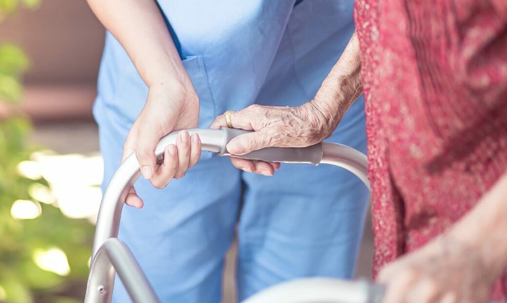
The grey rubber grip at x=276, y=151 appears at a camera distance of 113 cm.
